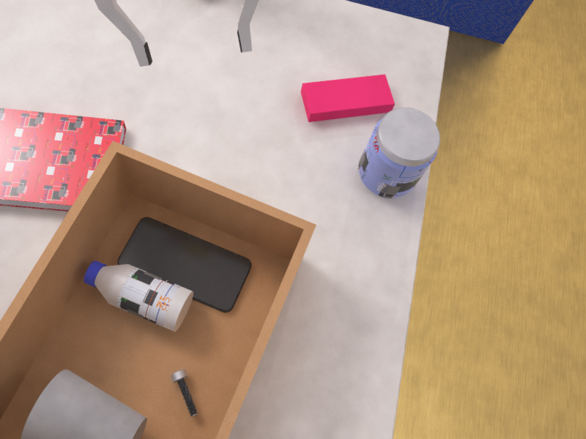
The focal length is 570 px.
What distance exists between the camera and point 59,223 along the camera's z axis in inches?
29.45

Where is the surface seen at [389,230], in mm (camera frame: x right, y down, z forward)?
(136, 16, 799)

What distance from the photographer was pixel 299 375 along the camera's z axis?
0.709m

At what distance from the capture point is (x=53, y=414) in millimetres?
578

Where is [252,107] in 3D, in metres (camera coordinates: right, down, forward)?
(-0.061, -0.169, 0.851)

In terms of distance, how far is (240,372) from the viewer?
699 mm

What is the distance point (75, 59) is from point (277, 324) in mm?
497

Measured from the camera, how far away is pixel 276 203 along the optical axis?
2.610 ft

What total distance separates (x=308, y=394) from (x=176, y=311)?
19.3 cm

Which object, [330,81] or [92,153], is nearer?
[92,153]

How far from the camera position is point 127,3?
2.945ft

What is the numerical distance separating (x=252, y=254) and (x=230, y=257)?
0.102 feet

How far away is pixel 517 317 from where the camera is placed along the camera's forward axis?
161.2cm

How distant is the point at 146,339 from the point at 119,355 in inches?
1.45

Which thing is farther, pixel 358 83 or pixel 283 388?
pixel 358 83

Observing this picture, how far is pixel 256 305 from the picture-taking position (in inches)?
28.88

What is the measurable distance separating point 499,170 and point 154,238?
1.350 metres

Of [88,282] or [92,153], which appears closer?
[88,282]

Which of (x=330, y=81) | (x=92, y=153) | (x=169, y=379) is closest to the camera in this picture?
(x=169, y=379)

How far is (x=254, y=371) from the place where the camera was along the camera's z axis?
0.588m

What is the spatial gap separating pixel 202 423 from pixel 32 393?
201mm

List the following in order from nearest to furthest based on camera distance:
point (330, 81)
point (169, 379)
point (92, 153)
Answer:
point (169, 379)
point (92, 153)
point (330, 81)

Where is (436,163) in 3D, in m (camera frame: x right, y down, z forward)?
(0.450, -0.175, 1.776)
